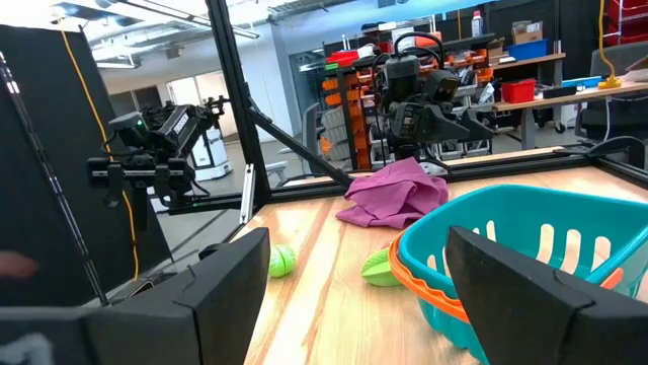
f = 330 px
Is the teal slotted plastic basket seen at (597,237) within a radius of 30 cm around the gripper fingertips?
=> No
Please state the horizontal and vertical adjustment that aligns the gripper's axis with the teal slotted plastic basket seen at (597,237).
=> Right by 274 mm, then down by 115 mm
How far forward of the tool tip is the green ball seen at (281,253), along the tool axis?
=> About 309 mm
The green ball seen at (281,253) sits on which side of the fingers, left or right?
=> Left
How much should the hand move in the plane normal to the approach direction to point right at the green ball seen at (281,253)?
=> Left by 73 mm, then down by 202 mm
